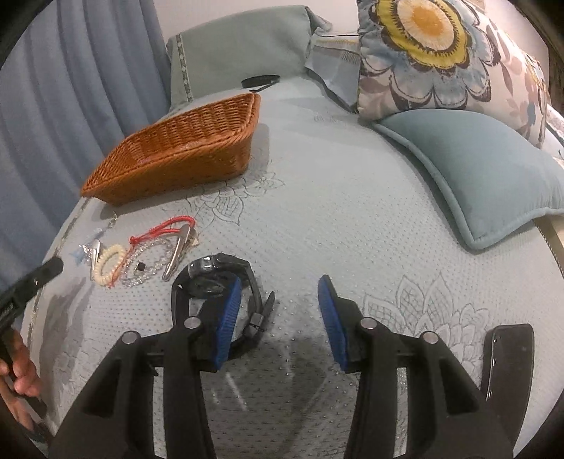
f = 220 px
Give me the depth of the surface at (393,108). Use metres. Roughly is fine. 0.28m
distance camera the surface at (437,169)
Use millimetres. 205mm
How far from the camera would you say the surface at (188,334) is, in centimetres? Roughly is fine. 7cm
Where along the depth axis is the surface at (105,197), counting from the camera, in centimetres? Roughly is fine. 24cm
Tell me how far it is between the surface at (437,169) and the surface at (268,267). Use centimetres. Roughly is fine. 23cm
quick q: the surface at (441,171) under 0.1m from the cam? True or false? false
